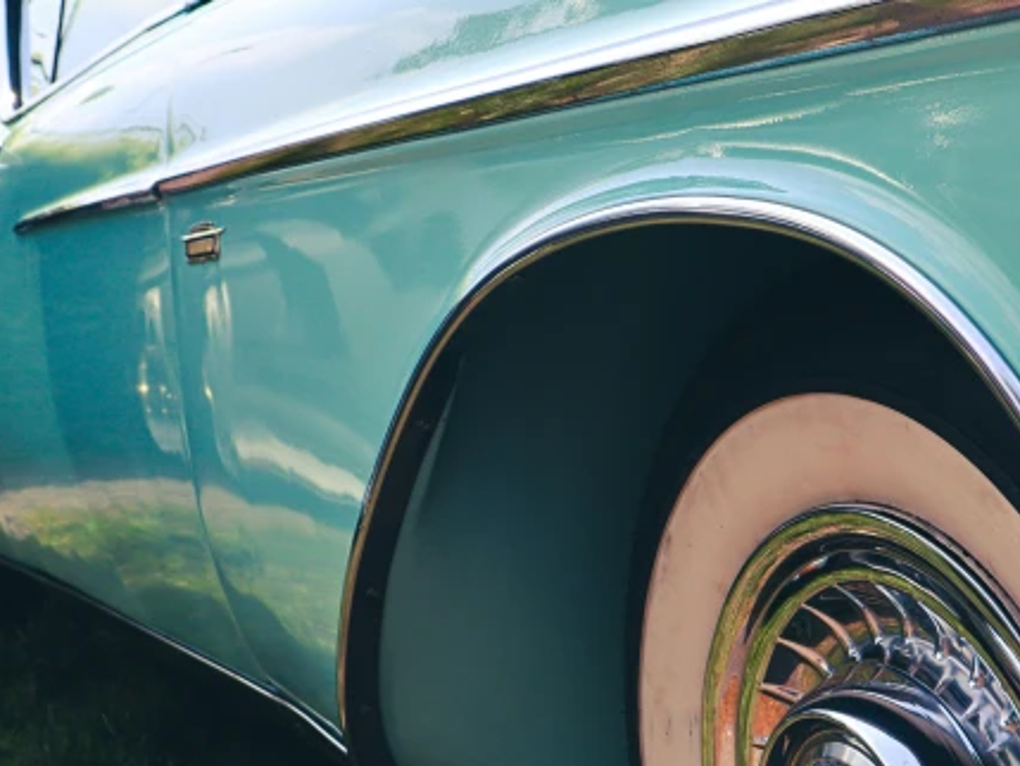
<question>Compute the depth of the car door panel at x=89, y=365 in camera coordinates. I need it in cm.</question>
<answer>335.1 cm or so.</answer>
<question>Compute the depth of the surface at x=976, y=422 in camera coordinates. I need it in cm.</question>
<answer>203.1 cm or so.</answer>
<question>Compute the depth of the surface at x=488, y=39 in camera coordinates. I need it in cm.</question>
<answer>233.7 cm or so.</answer>
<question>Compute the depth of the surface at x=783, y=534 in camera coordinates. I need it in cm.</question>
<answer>231.9 cm or so.</answer>
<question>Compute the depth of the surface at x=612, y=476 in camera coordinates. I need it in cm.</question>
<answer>259.6 cm or so.</answer>
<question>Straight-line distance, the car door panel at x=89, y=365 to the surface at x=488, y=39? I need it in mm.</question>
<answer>It comes to 1179 mm.</answer>
